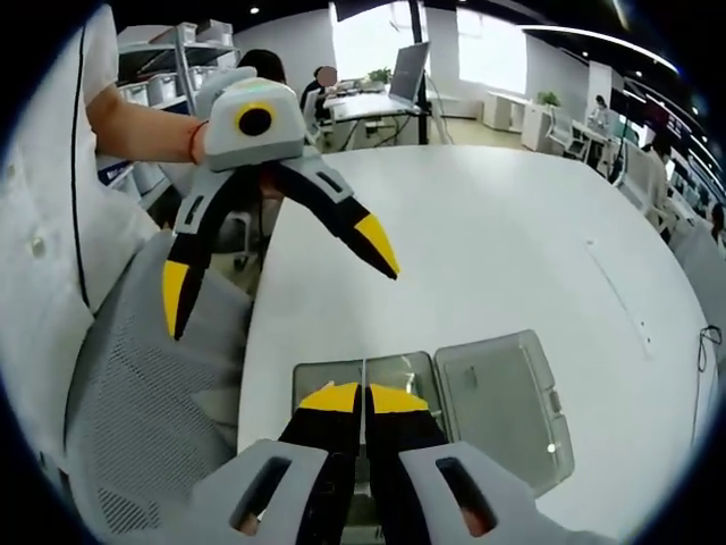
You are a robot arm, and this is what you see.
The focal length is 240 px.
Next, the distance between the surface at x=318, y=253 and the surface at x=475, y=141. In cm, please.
351.5 cm
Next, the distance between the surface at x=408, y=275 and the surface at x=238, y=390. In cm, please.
25.5 cm
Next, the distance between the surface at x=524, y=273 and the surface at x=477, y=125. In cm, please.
469.5 cm
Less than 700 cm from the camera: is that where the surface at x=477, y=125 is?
yes
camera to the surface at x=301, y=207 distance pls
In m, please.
0.439 m
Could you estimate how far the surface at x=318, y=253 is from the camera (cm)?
34.3 cm
